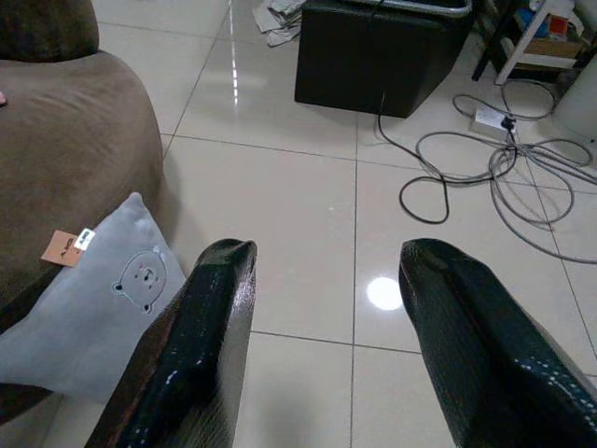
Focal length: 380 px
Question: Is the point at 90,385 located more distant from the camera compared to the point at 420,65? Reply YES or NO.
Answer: NO

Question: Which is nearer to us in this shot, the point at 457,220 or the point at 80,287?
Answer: The point at 80,287

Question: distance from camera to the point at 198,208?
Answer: 97.9 centimeters

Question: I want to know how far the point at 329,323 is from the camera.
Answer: 84.6 centimeters

